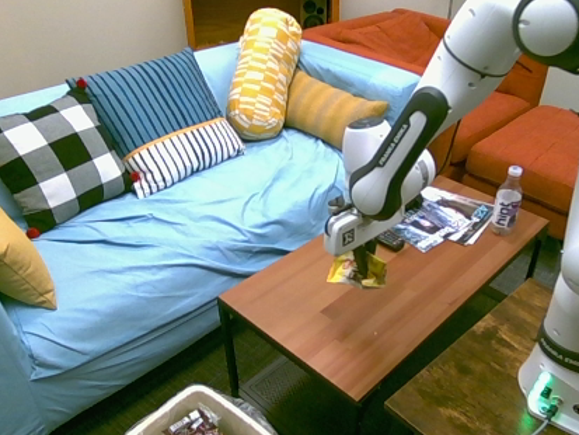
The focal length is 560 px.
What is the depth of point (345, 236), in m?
1.07
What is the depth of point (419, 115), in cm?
82.6
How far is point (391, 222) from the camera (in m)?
1.16
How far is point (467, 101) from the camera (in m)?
0.81
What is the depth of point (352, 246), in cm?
109.8
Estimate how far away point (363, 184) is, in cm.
91.4
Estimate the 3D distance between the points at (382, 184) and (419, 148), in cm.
9.0
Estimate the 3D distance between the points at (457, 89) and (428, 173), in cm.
19.9
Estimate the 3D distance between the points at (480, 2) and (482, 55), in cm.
6.9
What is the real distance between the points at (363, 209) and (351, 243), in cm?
16.9
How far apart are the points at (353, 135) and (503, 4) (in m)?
0.34
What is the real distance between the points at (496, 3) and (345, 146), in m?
0.37
